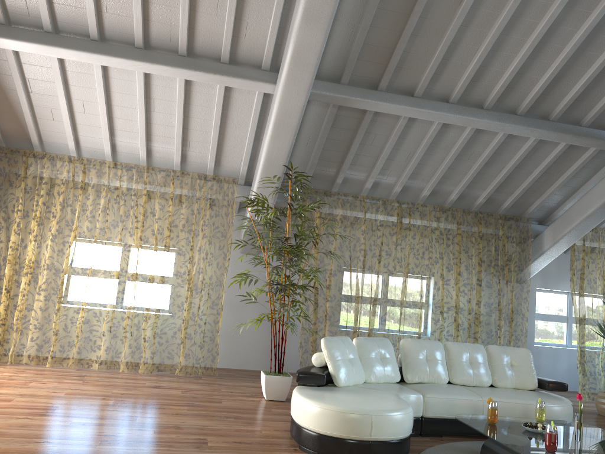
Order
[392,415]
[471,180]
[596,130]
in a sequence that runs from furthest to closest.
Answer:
[471,180]
[596,130]
[392,415]

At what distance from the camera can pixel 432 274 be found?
487 inches

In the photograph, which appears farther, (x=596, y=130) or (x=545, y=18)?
(x=596, y=130)

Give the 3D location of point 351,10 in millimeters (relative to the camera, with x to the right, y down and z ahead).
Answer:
(470, -2063, 4992)

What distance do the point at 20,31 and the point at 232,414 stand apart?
4129 mm

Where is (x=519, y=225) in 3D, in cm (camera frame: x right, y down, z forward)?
(527, -4, 1274)

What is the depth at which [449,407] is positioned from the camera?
15.2 feet

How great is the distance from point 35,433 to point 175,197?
10.7m

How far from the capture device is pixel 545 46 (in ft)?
17.6

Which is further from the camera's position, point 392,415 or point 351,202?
point 351,202

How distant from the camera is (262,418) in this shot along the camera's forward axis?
15.5 feet

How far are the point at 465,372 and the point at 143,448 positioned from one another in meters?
3.14

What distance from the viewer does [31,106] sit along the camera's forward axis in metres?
6.00

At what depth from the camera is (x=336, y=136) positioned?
21.1 feet

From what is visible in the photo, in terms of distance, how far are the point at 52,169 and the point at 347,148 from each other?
10.8 metres

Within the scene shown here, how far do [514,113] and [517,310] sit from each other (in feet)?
26.0

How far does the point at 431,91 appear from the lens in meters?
5.85

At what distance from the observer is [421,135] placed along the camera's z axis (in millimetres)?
6440

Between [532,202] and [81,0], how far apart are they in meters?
6.32

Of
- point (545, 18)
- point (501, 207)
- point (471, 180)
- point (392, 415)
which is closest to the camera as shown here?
point (392, 415)

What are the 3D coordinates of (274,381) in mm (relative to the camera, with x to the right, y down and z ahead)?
(-294, 1618, 5486)

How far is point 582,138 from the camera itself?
6117mm

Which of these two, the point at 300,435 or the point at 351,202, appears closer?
the point at 300,435
